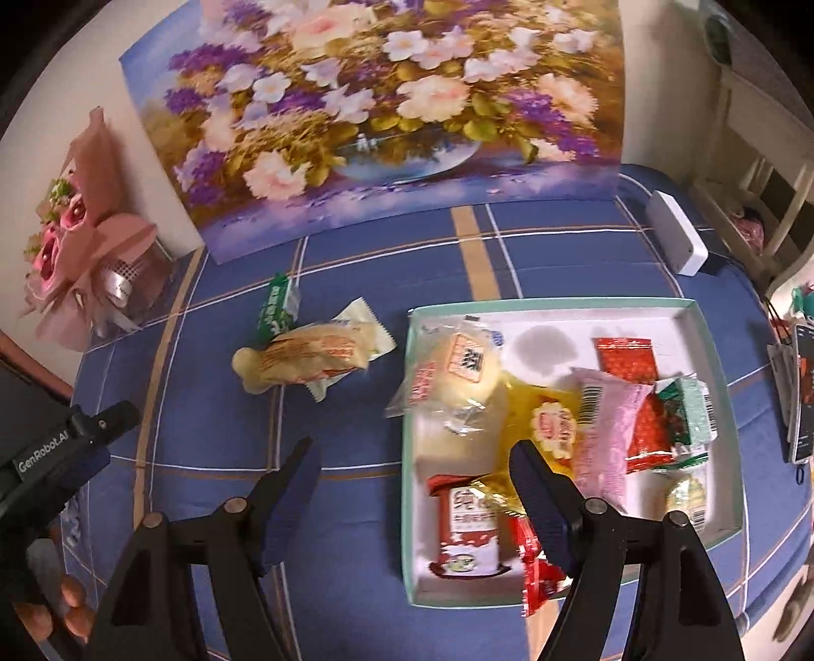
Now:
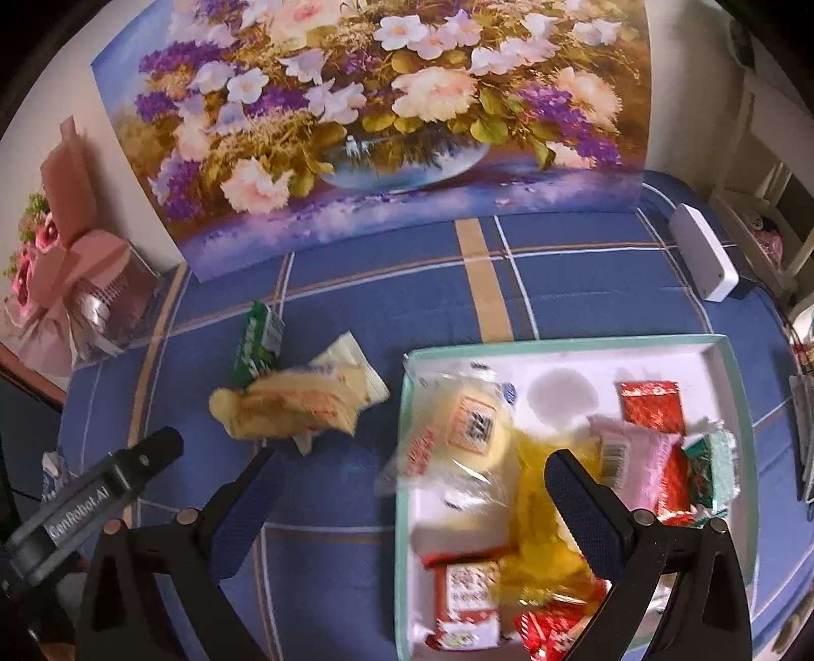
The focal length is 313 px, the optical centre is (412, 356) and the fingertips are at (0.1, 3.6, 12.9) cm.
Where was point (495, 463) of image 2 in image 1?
[487, 392]
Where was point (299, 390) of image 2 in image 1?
[320, 335]
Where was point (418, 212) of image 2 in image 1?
[419, 200]
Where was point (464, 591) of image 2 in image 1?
[466, 513]
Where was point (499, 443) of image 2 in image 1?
[490, 375]
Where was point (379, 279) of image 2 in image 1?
[385, 256]
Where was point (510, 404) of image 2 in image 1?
[499, 347]
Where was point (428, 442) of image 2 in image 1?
[430, 371]
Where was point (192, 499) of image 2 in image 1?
[204, 456]
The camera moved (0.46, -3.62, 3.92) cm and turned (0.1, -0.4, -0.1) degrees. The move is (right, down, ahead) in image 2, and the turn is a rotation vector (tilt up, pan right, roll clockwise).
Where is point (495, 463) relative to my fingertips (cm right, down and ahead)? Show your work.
Same point in image 1: (487, 392)
Lens distortion: too large to triangulate
Estimated depth ≈ 15.8 cm
Right of the camera ≈ 4.5 cm
Down from the camera ≈ 5.8 cm
From the fingertips = (right, down, depth) - fingertips = (4.5, 5.8, 15.8) - (0.1, 3.6, 12.9) = (4.4, 2.2, 2.9) cm
Would closing now pinch that exact spot? no
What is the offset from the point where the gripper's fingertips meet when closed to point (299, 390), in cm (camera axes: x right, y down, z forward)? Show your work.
Same point in image 1: (320, 335)
Lens distortion: small
Without the rotation = (320, 335) rotated by (-0.1, 0.4, 0.1) degrees = (322, 335)
Shift in y = 335 - 390 = -55 px
Pixels from centre = 335 - 356 = -21 px
Depth = (focal length · move down - pixels from centre · move ahead) / shift = (313 · (-3.62) - (-21) · 3.92) / (-55) = (-1133.06 - (-82.32)) / (-55) = -1050.74 / (-55) = 19.1 cm
Right of the camera ≈ -7.2 cm
Down from the camera ≈ 2.1 cm
From the fingertips = (right, down, depth) - fingertips = (-7.2, 2.1, 19.1) - (0.1, 3.6, 12.9) = (-7.3, -1.5, 6.2) cm
Would closing now pinch that exact spot? no
